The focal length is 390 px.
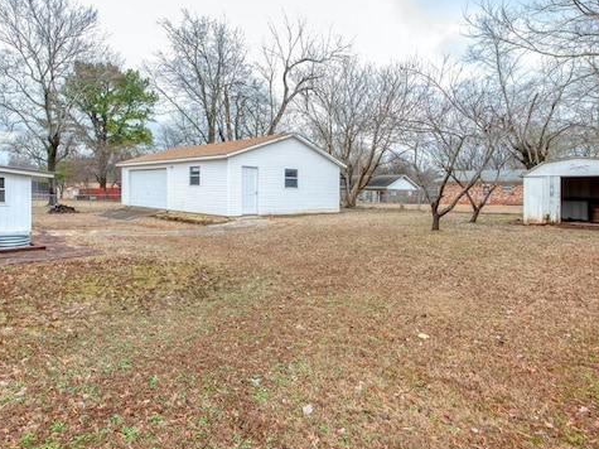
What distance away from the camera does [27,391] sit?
3009mm

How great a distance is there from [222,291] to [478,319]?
137 inches

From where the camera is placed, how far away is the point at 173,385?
3.26m

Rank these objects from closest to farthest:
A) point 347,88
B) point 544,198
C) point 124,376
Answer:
point 124,376, point 544,198, point 347,88

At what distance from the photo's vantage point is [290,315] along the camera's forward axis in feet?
16.5

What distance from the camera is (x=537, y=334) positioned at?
14.9 feet

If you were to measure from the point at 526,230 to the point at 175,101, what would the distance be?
86.5ft

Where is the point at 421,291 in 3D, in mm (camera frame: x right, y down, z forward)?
(1772, 982, 5962)

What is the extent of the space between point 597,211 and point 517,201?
19854mm

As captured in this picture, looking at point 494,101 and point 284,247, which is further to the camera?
point 494,101

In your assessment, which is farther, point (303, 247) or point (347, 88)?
point (347, 88)

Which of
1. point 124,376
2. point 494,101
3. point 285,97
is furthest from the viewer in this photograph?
point 285,97

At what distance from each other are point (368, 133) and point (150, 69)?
18.4m

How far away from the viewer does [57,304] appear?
491cm

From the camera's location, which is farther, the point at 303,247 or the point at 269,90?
the point at 269,90

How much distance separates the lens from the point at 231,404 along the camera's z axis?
309 centimetres

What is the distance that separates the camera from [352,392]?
132 inches

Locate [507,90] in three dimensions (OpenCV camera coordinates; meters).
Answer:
(8.24, -5.39, 16.26)

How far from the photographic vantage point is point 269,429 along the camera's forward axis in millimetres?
2821

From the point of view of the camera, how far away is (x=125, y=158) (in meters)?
33.8

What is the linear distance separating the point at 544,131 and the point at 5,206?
766 inches

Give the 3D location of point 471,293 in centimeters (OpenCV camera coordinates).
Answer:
(244, 98, 589)

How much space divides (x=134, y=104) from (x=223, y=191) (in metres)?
21.6
